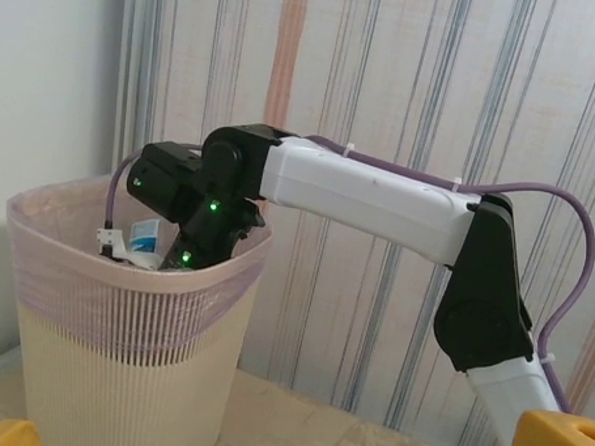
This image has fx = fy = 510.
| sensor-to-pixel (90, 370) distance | 0.48m |
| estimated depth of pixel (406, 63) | 0.72m |
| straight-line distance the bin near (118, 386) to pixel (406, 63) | 0.55m |
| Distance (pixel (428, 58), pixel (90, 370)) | 0.57m |
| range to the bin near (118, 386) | 0.47m |
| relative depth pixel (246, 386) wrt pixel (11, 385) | 0.11m |
